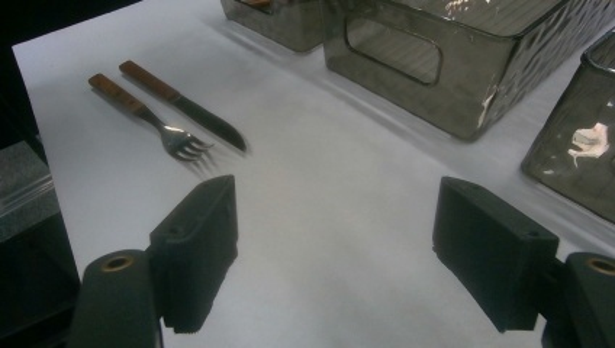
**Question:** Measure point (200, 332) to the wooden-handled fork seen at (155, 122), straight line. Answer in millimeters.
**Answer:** 182 mm

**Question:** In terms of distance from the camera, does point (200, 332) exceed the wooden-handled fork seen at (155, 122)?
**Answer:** no

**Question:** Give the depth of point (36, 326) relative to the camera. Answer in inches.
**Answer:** 7.4 in

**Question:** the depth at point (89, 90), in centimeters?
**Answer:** 31.8 cm

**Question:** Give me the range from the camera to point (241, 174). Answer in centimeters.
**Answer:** 22.3 cm

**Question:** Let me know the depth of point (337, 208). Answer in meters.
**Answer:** 0.196 m

